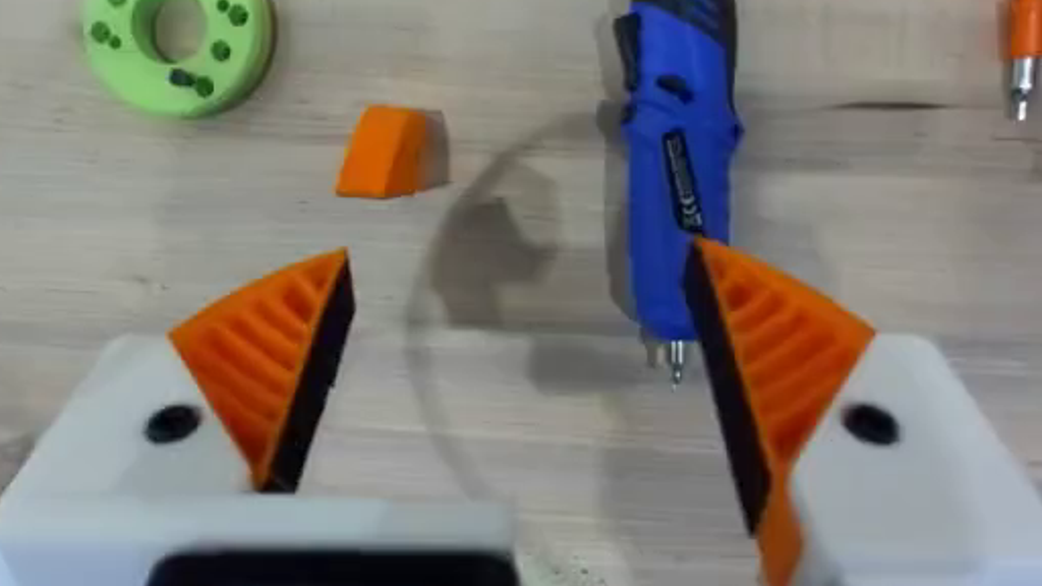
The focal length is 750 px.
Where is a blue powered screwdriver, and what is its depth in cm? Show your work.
Pixel: (682, 129)
Edge pixels: (625, 138), (740, 131)
Size in the image = sqrt((740 - 625)^2 + (138 - 131)^2) = 115 px
True size: about 5.2 cm
Depth = focal length * true size / size in the image = 750 * 5.2 / 115 = 33.9 cm
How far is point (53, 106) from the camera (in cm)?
38.5
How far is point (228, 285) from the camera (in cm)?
38.7
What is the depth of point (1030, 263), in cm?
36.1
